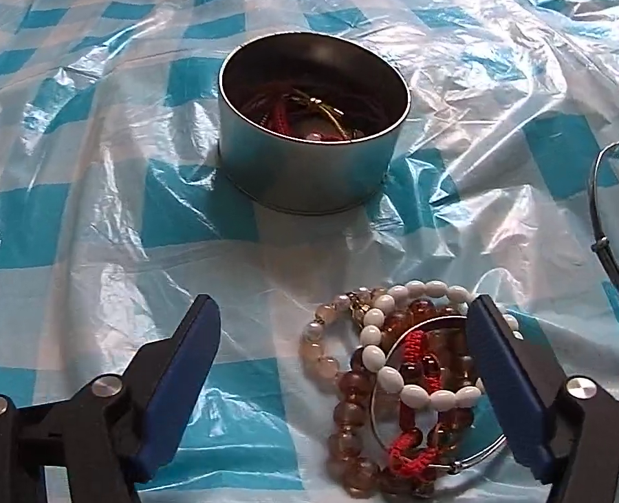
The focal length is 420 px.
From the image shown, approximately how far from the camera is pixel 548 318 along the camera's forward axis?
16.5cm

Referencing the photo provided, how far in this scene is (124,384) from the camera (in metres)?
0.078

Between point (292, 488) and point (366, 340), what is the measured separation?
0.062 m

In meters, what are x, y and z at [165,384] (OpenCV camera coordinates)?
(-0.030, 0.028, 0.082)

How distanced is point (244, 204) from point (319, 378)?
0.095m

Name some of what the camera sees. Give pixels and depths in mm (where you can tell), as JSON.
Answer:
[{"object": "round metal tin", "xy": [313, 137]}, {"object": "plastic sheet", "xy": [0, 193], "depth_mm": 202}]

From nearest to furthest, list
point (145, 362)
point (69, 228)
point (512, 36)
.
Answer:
point (145, 362) → point (69, 228) → point (512, 36)

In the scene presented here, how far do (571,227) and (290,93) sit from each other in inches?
7.02

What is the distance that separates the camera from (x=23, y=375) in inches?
5.69

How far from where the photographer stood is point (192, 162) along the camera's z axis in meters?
0.220

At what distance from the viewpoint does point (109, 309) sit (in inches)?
6.28

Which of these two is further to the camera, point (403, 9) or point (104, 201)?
point (403, 9)

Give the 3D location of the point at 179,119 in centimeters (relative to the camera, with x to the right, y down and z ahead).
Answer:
(-7.9, -7.8, 23.9)

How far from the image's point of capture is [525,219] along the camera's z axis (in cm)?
20.6

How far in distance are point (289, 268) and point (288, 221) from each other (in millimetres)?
29

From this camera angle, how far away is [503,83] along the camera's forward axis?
0.873ft

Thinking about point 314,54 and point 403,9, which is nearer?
point 314,54

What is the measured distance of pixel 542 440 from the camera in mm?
67
